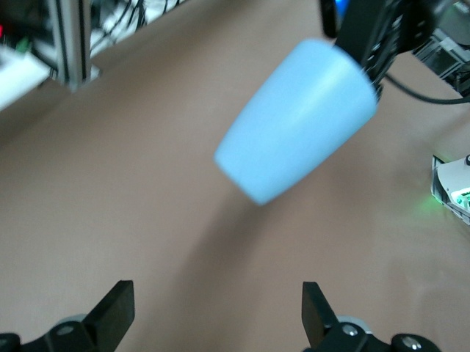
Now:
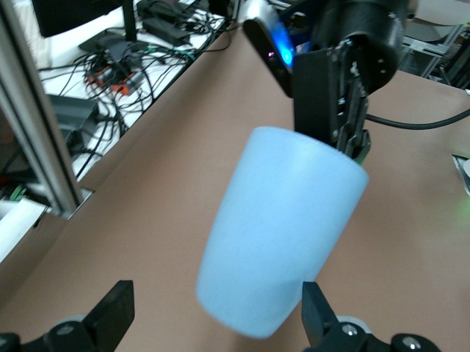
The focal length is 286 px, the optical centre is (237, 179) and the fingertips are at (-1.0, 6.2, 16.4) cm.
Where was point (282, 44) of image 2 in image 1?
out of view
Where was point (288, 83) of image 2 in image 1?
[331, 17]
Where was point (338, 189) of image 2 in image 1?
[354, 106]
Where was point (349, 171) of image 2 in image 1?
[368, 95]
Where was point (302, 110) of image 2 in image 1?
[346, 36]
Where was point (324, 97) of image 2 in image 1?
[366, 32]
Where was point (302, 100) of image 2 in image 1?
[349, 27]
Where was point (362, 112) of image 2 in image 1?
[386, 65]
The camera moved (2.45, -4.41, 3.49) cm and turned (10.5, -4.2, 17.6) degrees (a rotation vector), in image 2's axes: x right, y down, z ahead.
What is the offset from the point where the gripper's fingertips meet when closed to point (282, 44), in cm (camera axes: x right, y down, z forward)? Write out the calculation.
Match in image 1: out of view, so can't triangulate
Depth by eye ~ 27.6 cm
Right of the camera ~ 4.4 cm
Down from the camera ~ -13.2 cm
From the fingertips = (right, down, depth) - fingertips = (4.4, -13.2, 27.6) - (-1.0, 6.2, 16.4) = (5.4, -19.4, 11.2) cm
Between the fingers? no
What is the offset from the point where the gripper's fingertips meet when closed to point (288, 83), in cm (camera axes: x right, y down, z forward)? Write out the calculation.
Match in image 1: (331, 17)
Lens distortion: small
Without the rotation = (331, 17) rotated by (-10.5, 4.2, -17.6) degrees = (302, 56)
Disparity in y = 56 - 83 = -27 px
Pixels from centre = 56 - 179 = -123 px
Depth = (focal length * move down - pixels from centre * move ahead) / disparity = (286 * (-4.41) - (-123) * 3.49) / (-27) = (-1261.26 - (-429.27)) / (-27) = -831.99 / (-27) = 30.8 cm
Right of the camera = (x - centre x) * depth / focal length = (288 - 237) * 30.8 / 286 = 5.5 cm
Down from the camera = (y - centre y) * depth / focal length = (83 - 179) * 30.8 / 286 = -10.3 cm
From the fingertips = (right, down, depth) - fingertips = (5.5, -10.3, 30.8) - (-1.0, 6.2, 16.4) = (6.5, -16.5, 14.4) cm
Between the fingers? no
